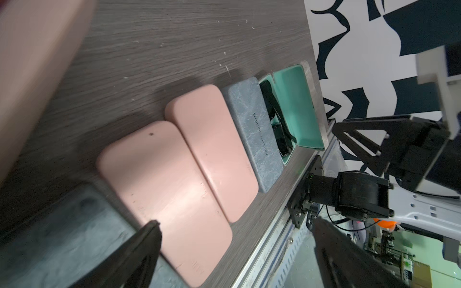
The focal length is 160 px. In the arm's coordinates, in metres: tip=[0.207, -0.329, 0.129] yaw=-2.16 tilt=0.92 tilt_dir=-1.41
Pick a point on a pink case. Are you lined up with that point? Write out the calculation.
Pink case: at (148, 166)
Going straight down, the gripper lands at: (175, 202)
Error right in the picture ≈ -0.026 m
Error up in the picture ≈ 0.033 m
Picture right, in the arm's axes = (cos(yaw), sin(yaw)) = (cos(-2.16), sin(-2.16)) = (-0.556, -0.831)
Picture up, in the arm's axes = (-sin(yaw), cos(yaw)) = (0.831, -0.556)
Move = error right × picture right + error up × picture up = -0.026 × (-0.556, -0.831) + 0.033 × (0.831, -0.556) = (0.042, 0.003) m
New position = tip + move = (0.207, -0.329) + (0.042, 0.003) = (0.249, -0.326) m
Length of the move = √(0.042² + 0.003²) = 0.042 m
Lined up (within 0.02 m)? 0.042 ≥ 0.02, so no
